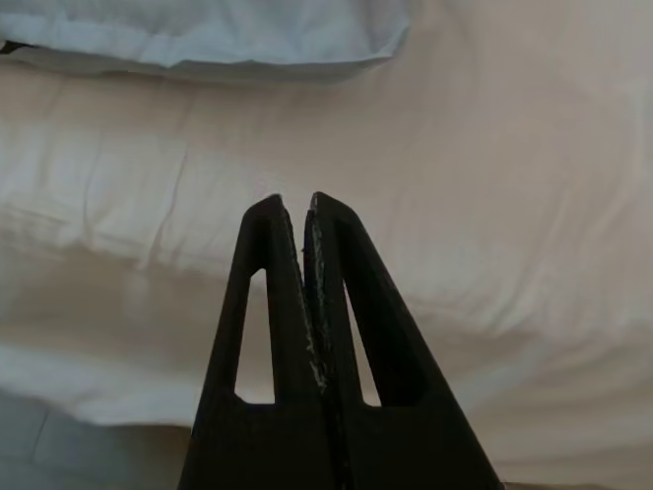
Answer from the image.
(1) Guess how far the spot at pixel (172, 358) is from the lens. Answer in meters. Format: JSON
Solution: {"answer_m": 0.504}
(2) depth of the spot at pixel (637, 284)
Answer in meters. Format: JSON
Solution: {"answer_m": 0.365}
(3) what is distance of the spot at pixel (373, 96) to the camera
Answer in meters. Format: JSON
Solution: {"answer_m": 0.400}
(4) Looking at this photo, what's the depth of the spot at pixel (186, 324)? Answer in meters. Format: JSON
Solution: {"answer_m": 0.445}
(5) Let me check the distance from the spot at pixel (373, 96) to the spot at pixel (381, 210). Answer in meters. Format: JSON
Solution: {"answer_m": 0.077}
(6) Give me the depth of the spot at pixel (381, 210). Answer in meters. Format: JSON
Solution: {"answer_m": 0.374}
